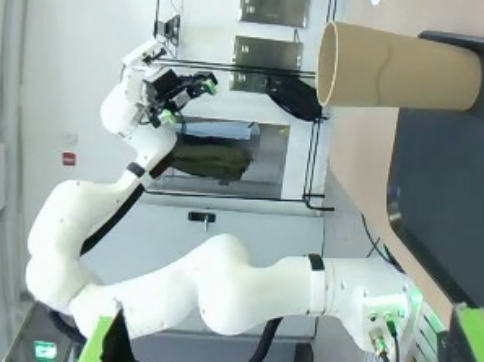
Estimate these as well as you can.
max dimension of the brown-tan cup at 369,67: 170 mm
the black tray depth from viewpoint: 601 mm
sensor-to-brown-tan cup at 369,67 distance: 546 mm
